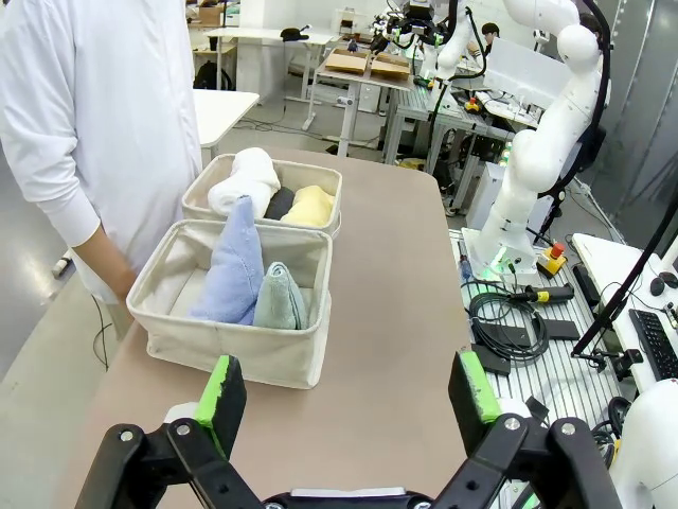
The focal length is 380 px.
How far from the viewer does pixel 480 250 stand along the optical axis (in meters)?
1.075

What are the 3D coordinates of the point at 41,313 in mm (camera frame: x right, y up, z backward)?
(-1479, -270, -1500)

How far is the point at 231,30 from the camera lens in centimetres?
318.3

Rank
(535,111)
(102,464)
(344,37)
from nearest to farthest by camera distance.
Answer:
(102,464)
(535,111)
(344,37)

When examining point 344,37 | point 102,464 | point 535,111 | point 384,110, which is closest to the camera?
point 102,464

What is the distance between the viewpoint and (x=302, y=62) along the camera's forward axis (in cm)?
450.1

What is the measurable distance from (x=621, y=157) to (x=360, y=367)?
363.0 cm

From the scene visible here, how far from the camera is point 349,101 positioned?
233.2cm

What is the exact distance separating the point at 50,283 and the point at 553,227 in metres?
3.563

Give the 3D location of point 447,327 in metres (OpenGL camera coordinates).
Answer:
(0.206, -0.127, -0.692)

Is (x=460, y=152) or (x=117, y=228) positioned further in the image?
(x=460, y=152)

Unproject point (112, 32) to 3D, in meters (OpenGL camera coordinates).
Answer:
(-0.344, 0.347, -0.442)

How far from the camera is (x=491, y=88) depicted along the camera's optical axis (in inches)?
93.64

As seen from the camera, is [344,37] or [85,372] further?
[344,37]

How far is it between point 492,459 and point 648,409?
46.0 centimetres

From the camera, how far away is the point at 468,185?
2.651m

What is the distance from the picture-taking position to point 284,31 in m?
2.719

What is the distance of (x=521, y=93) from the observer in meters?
2.123

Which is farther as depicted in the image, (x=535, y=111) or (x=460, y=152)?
(x=460, y=152)

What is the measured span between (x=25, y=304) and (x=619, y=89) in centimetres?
483.0

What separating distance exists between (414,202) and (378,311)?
16.72 inches

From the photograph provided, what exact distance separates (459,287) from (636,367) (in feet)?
1.869

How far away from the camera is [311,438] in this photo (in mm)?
500
